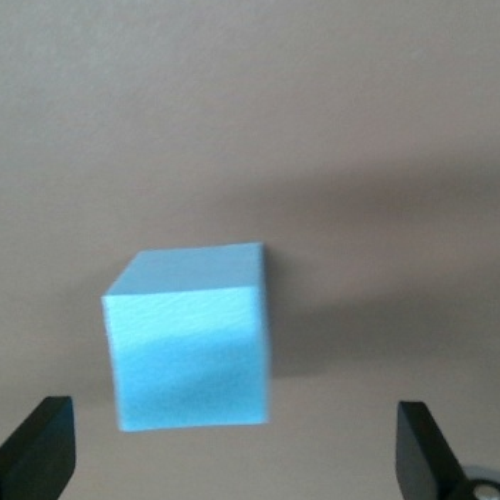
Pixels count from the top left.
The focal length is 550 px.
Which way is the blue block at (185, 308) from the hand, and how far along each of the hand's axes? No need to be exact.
Left by 2 centimetres, then up by 2 centimetres, then forward by 4 centimetres.
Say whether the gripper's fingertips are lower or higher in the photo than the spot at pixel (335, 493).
Higher.
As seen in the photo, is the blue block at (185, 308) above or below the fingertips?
Above.
